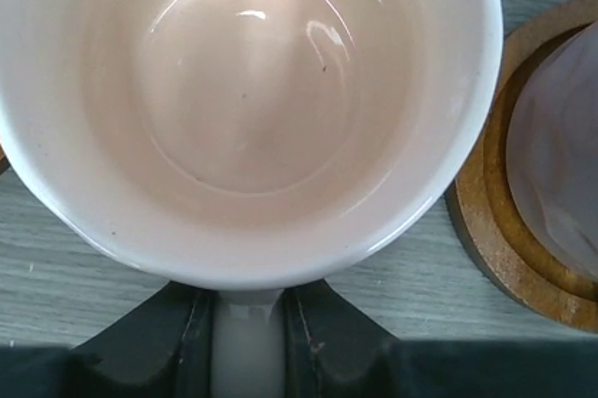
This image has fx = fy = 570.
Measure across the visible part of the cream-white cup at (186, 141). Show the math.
Real size ≈ 7.7 cm
Edge pixels: (0, 141), (473, 141)
Size in pixels = 473 − 0 = 473 px
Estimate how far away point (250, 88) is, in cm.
13.7
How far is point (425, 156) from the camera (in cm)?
9.7
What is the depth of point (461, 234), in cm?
18.5
